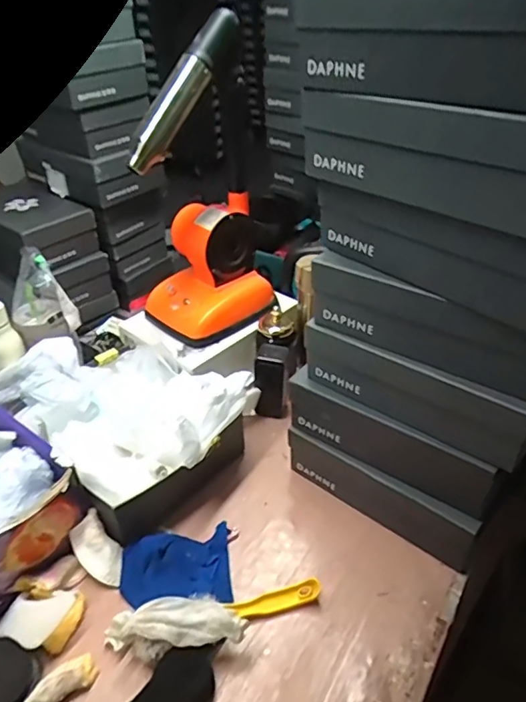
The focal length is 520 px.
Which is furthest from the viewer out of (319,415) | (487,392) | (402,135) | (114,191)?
(114,191)

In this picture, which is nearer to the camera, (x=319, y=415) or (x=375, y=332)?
(x=375, y=332)

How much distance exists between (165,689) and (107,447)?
1.168 feet

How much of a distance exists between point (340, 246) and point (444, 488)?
13.33 inches

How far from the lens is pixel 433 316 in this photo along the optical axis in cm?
57.5

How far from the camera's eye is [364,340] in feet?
2.151

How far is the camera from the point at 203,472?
2.704 ft

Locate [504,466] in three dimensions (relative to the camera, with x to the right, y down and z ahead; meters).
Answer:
(0.276, 0.132, 0.601)

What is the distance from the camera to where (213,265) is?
3.084 ft

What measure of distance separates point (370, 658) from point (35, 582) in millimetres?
427

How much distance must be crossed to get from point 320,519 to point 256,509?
9.7 centimetres

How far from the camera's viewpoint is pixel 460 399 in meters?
0.595

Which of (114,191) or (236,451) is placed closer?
(236,451)

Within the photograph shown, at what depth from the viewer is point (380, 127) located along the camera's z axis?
501 millimetres

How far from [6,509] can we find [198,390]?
31.9 centimetres

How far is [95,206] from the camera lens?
106.8cm

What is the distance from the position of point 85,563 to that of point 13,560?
92 mm

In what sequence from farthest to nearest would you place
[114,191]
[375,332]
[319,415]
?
1. [114,191]
2. [319,415]
3. [375,332]

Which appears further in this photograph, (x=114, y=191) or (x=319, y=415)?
(x=114, y=191)

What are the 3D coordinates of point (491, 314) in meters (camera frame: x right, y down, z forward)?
(0.226, -0.036, 0.519)

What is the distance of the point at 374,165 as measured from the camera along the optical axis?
533 mm

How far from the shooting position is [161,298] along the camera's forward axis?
3.225 ft

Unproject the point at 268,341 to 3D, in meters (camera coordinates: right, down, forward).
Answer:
(0.010, -0.017, 0.949)
